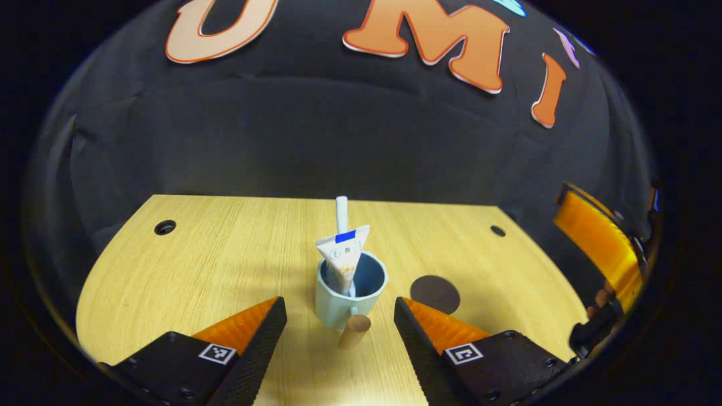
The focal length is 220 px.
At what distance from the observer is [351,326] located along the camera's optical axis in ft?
0.536

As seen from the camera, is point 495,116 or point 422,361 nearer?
point 422,361

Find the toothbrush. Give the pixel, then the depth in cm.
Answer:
[341, 213], 23.2 cm

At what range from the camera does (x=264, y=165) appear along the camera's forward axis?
1.423ft

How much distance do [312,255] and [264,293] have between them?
0.398 ft

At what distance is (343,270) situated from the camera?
0.601ft

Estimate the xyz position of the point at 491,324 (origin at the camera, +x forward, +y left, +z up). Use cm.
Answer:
(27.0, -24.7, -24.2)

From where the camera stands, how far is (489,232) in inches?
21.02

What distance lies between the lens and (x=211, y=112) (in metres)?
0.322

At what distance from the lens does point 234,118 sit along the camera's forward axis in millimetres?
346

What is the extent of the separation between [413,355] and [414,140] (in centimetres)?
45.7

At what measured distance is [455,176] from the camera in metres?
0.541

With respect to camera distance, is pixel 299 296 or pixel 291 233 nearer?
pixel 299 296

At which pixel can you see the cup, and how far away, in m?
(350, 292), 0.209 m

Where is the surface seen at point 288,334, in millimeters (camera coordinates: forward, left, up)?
(225, 94, -203)

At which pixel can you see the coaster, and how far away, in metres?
(435, 294), 0.329 metres

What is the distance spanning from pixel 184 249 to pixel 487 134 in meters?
0.757

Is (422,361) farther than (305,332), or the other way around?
(305,332)

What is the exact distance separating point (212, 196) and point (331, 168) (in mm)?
329

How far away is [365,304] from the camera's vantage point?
205mm
